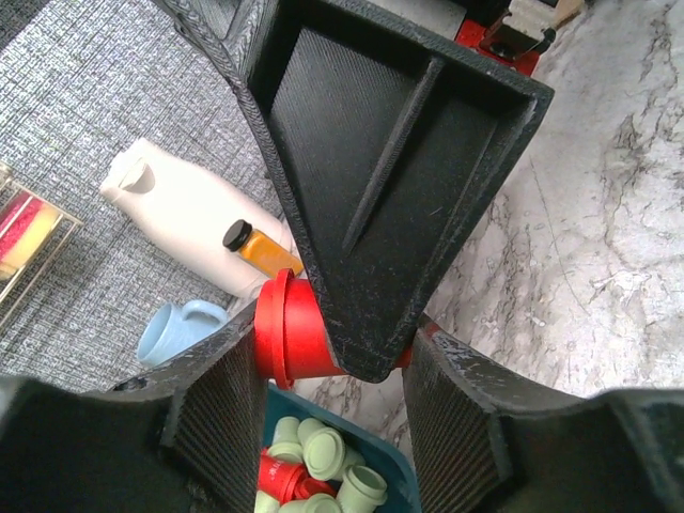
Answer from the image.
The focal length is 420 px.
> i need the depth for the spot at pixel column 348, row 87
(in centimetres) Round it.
~9 centimetres
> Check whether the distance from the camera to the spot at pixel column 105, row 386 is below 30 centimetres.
No
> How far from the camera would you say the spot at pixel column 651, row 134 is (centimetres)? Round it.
~33 centimetres
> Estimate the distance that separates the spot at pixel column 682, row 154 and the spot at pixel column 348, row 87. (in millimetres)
~333 millimetres
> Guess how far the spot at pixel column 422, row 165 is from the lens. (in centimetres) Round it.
~10 centimetres
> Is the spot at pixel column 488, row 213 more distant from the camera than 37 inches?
No
